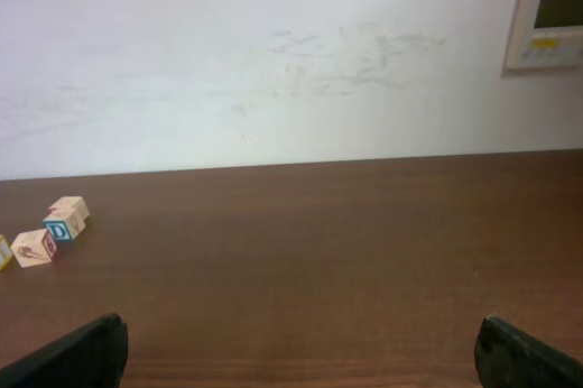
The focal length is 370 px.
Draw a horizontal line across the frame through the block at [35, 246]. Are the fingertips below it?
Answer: yes
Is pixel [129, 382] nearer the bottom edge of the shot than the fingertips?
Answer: yes
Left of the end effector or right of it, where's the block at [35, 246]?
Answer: left
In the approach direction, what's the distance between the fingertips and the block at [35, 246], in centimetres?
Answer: 27.2
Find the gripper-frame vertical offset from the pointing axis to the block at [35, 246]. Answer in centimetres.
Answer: 14.3 down
